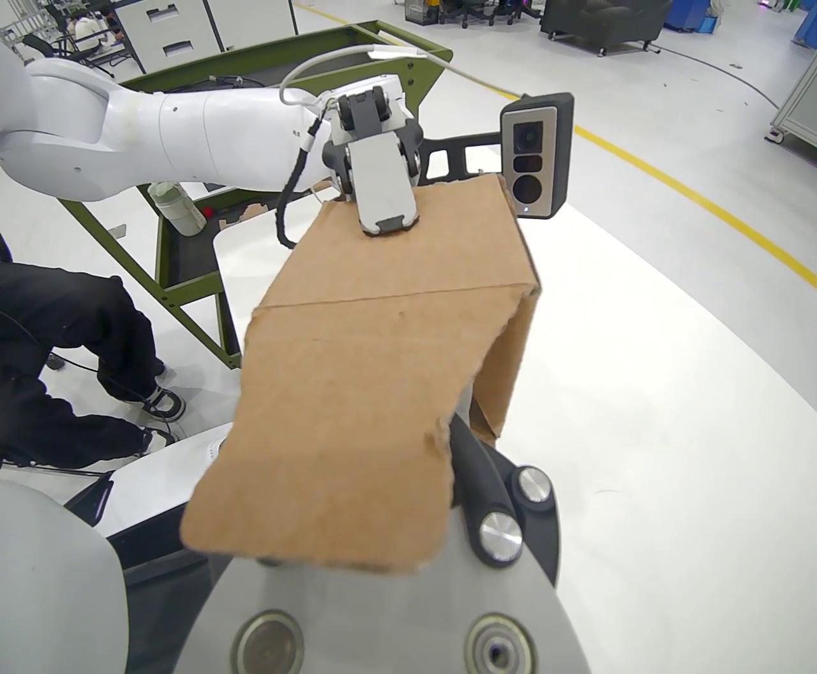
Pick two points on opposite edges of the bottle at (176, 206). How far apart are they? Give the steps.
Actual size ~ 7.6 cm
Edge pixels: (164, 216), (189, 198)
Size in pixels = sqrt((189 - 164)**2 + (216 - 198)**2) = 31 px
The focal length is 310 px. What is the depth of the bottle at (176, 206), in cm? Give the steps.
Distance from the camera = focal length * actual size / size in pixels = 310 * 7.6 / 31 = 76.0 cm
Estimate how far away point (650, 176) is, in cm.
169.7
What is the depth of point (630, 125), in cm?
205.7
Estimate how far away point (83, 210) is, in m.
0.468
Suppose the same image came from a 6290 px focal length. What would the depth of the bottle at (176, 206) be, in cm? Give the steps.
Distance from the camera = focal length * actual size / size in pixels = 6290 * 7.6 / 31 = 1542.1 cm
